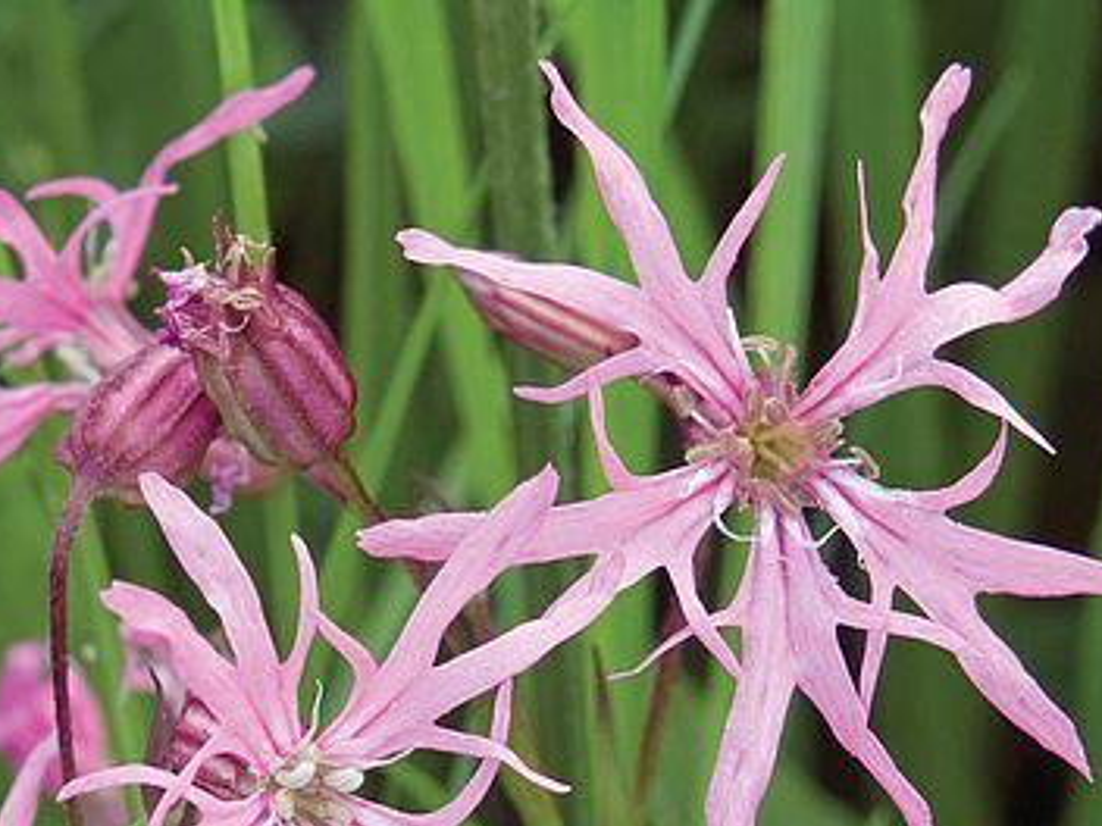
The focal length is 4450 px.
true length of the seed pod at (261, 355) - 1.1 centimeters
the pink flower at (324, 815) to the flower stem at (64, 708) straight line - 1.3 centimeters
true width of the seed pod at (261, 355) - 0.6 centimeters
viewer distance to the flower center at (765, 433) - 21.3 centimeters
